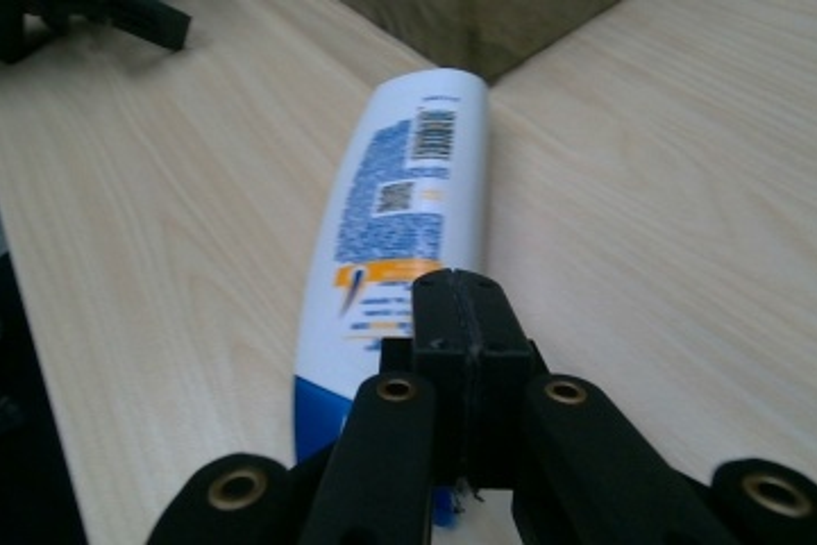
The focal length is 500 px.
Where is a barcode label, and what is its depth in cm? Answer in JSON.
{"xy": [432, 144], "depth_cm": 17.8}
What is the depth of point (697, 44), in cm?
23.6
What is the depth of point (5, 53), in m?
0.329
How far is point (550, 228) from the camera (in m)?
0.193
